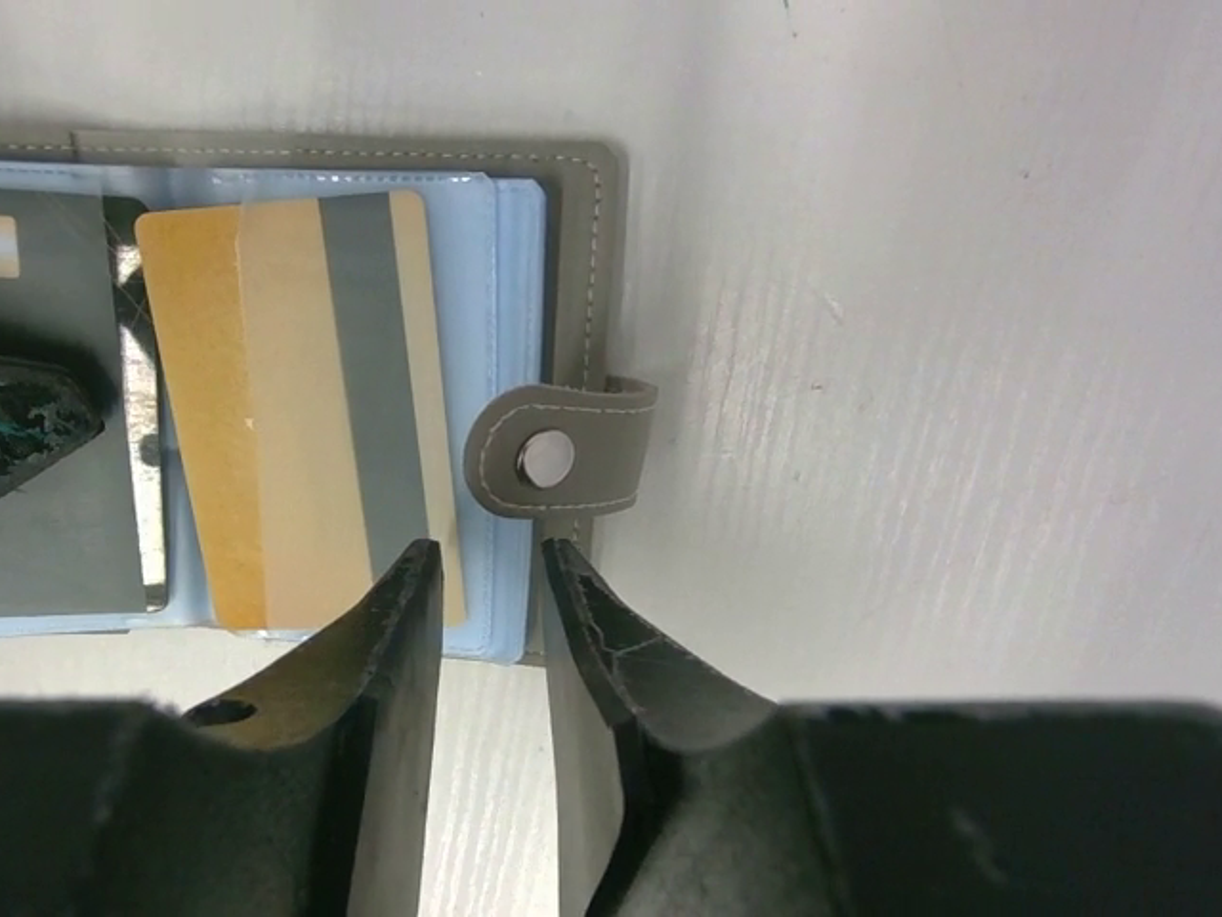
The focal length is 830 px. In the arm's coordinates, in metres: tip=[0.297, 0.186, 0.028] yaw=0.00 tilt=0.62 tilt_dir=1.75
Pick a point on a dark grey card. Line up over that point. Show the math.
Dark grey card: pixel (33, 512)
Where the gripper would land: (498, 527)
Offset right in the picture ≈ -0.091 m
Offset up in the picture ≈ 0.004 m
Picture right, in the arm's axes = (cos(yaw), sin(yaw)) = (cos(0.00), sin(0.00)) = (1.000, 0.000)
Picture up, in the arm's axes = (-sin(yaw), cos(yaw)) = (0.000, 1.000)
Move = offset right × picture right + offset up × picture up = -0.091 × (1.000, 0.000) + 0.004 × (0.000, 1.000) = (-0.091, 0.004) m
New position = tip + move = (0.297, 0.186) + (-0.091, 0.004) = (0.206, 0.190) m
Length of the move = √((-0.091)² + 0.004²) = 0.091 m
Lined up before the move (within 0.02 m)? 0.091 ≥ 0.02, so no
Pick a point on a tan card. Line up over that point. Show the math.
Tan card: pixel (304, 402)
Where the gripper would land: (498, 527)
Offset right in the picture ≈ -0.036 m
Offset up in the picture ≈ 0.026 m
Picture right, in the arm's axes = (cos(yaw), sin(yaw)) = (cos(0.00), sin(0.00)) = (1.000, 0.000)
Picture up, in the arm's axes = (-sin(yaw), cos(yaw)) = (0.000, 1.000)
Move = offset right × picture right + offset up × picture up = -0.036 × (1.000, 0.000) + 0.026 × (0.000, 1.000) = (-0.036, 0.026) m
New position = tip + move = (0.297, 0.186) + (-0.036, 0.026) = (0.261, 0.212) m
Length of the move = √((-0.036)² + 0.026²) = 0.044 m
Lined up before the move (within 0.02 m)? 0.044 ≥ 0.02, so no
